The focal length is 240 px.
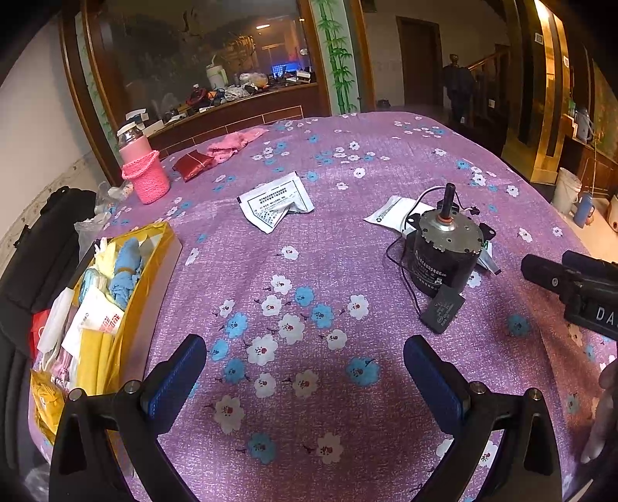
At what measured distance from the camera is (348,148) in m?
0.414

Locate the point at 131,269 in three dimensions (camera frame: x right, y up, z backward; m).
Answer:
(-0.175, -0.003, -0.193)

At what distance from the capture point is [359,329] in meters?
0.173

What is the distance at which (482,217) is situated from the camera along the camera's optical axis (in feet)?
0.752

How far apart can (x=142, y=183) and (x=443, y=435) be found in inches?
22.97

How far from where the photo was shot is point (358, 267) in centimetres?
21.4

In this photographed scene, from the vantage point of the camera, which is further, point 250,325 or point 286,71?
point 286,71

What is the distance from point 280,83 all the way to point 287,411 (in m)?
1.316

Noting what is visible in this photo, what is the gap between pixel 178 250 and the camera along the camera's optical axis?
0.274 m

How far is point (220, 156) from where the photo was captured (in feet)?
1.569

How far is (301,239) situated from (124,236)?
0.826ft

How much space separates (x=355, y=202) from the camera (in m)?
0.286

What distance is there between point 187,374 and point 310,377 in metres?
0.093

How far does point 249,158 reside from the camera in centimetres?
45.6

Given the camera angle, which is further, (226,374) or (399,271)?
(399,271)

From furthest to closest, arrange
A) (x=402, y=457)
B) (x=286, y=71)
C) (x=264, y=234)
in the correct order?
(x=286, y=71), (x=264, y=234), (x=402, y=457)

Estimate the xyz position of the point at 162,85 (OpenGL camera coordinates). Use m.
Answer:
(-0.858, 1.087, -0.914)

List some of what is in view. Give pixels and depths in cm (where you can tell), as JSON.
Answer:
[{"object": "pink knitted bottle", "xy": [143, 170], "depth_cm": 36.6}, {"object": "white printed packet", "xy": [275, 200], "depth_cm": 28.6}, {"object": "motor", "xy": [445, 251], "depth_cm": 14.4}, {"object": "yellow tray", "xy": [155, 270], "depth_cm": 21.7}, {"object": "black sofa", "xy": [39, 239]}, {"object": "red pouch", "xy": [192, 164], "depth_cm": 47.0}]
